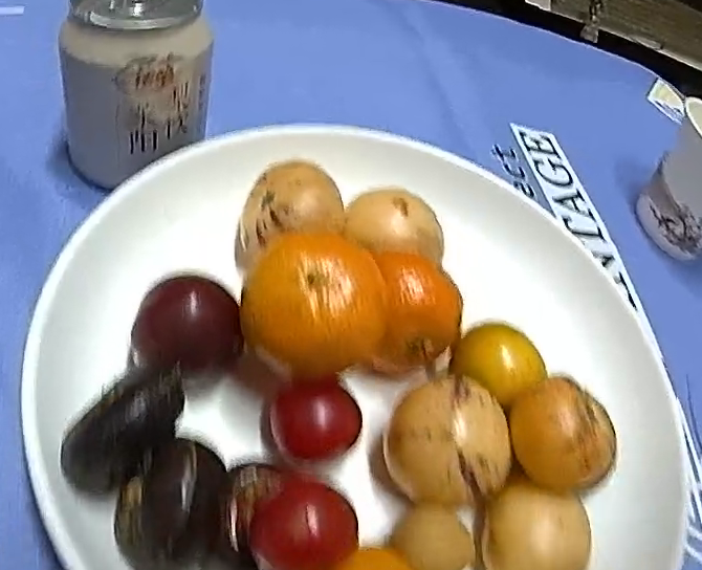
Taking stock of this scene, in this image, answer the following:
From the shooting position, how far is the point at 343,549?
162 mm

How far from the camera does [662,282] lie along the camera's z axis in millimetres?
367

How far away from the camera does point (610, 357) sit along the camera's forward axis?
281 millimetres

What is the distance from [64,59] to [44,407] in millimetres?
149

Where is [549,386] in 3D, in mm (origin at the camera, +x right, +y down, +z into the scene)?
(67, 30, 207)

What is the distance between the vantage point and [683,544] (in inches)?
8.43

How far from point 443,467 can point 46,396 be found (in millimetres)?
128

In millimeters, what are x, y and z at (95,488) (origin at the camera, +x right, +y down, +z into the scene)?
(-74, 59, 170)

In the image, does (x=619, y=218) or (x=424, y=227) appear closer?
(x=424, y=227)

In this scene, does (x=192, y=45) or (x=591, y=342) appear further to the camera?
(x=591, y=342)

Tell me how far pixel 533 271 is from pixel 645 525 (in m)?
0.126

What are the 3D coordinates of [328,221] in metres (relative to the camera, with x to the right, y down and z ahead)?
(-0.008, -0.025, 0.252)

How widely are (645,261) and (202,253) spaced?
0.880 ft

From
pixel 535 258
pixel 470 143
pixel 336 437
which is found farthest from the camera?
pixel 470 143

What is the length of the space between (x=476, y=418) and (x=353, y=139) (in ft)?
0.490

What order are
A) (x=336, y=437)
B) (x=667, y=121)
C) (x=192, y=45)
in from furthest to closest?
(x=667, y=121), (x=192, y=45), (x=336, y=437)

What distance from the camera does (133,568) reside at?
0.170 m

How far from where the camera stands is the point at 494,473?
203mm

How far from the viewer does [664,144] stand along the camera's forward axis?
0.478 m

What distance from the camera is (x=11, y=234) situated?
0.840 feet

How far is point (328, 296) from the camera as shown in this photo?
193 millimetres

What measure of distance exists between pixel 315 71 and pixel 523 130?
13.8 centimetres

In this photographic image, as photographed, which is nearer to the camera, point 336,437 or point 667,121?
point 336,437
